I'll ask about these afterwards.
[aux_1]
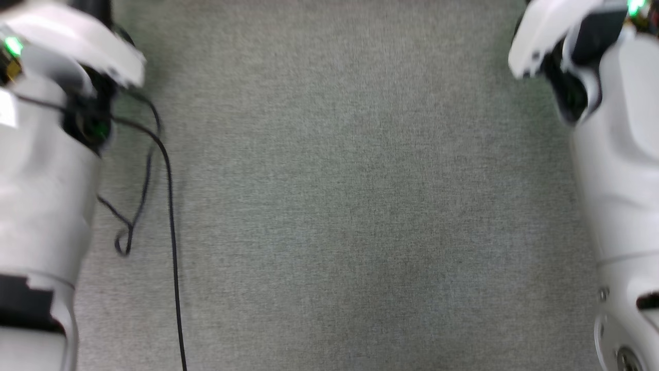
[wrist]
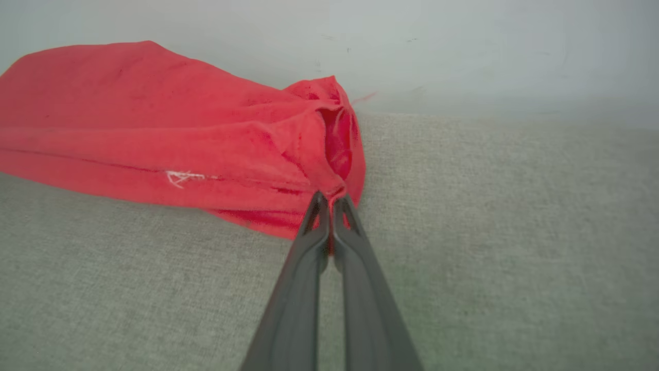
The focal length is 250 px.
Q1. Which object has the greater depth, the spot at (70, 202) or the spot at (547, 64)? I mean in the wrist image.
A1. It would be the spot at (547, 64).

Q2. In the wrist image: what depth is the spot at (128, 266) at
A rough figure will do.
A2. It's about 14 centimeters away.

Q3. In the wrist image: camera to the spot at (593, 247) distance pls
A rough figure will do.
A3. 13 centimeters or so.

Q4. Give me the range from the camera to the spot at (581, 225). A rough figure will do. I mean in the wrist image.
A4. Somewhere near 13 centimeters.

